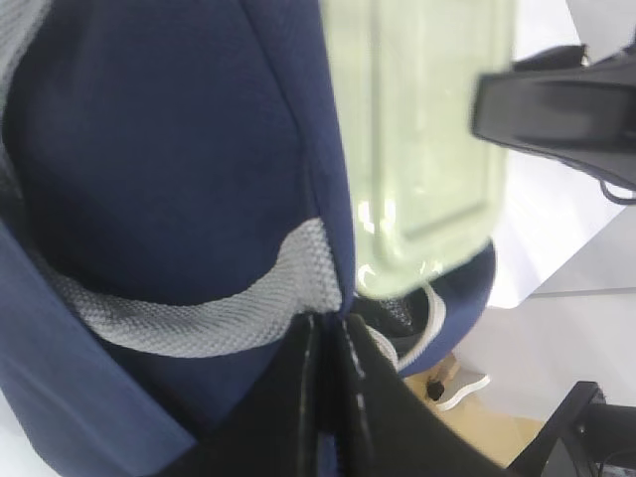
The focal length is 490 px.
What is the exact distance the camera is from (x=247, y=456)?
0.064 metres

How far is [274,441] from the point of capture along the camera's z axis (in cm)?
6.8

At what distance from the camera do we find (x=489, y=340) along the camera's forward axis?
50.12 inches

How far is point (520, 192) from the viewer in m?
0.586

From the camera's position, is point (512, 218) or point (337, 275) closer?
point (337, 275)

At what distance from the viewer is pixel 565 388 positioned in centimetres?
121.1

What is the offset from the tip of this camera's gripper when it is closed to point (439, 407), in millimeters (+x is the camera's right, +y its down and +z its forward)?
(335, 480, 1249)

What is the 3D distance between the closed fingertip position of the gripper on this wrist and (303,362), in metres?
0.030

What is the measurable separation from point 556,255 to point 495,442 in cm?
111.2

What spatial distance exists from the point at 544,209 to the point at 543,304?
0.578m

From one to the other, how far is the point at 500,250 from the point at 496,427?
118.9cm

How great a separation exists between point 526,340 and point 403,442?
1254mm

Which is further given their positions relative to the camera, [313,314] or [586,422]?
[586,422]

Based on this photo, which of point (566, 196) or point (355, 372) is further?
point (566, 196)

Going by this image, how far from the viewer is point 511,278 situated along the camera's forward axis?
545mm

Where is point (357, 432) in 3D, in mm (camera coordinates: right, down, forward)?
(6, 30, 71)

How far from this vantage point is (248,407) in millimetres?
78

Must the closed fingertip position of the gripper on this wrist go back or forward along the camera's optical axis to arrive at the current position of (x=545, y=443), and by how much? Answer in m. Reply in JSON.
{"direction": "forward", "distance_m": 0.439}

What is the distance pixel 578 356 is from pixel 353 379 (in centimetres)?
122.9

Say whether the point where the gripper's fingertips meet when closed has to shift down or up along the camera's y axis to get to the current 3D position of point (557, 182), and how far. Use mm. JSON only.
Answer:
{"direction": "up", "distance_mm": 88}

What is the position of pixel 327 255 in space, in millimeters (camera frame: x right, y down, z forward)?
(2, 8, 110)

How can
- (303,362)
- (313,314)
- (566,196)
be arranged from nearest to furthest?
(303,362) → (313,314) → (566,196)

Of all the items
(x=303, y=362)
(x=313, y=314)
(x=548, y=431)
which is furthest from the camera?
(x=548, y=431)

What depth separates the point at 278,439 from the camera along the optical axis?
0.069 meters

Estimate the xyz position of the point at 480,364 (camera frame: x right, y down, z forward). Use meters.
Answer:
(0.445, 0.389, 1.350)

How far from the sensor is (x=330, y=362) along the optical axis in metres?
0.104

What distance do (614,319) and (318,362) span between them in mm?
1117
